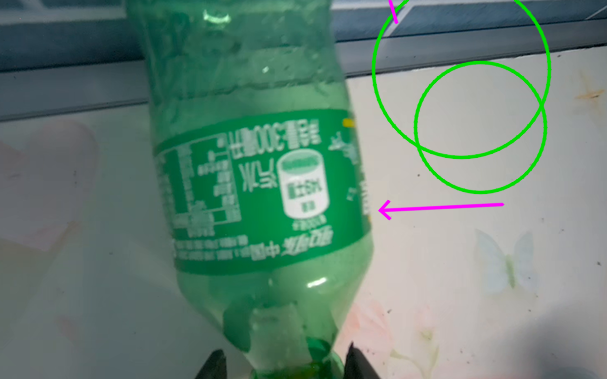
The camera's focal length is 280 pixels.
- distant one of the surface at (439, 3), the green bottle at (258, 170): surface at (439, 3)
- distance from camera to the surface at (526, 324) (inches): 6.1
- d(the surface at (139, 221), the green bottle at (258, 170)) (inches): 2.9
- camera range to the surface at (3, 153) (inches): 4.0
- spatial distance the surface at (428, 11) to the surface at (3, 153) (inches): 9.1
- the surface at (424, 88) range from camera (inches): 6.8
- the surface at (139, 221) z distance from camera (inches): 4.3
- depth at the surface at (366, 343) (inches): 5.0
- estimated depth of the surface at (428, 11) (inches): 7.3
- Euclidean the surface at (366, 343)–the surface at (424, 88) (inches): 5.4
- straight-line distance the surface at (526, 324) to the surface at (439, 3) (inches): 7.1
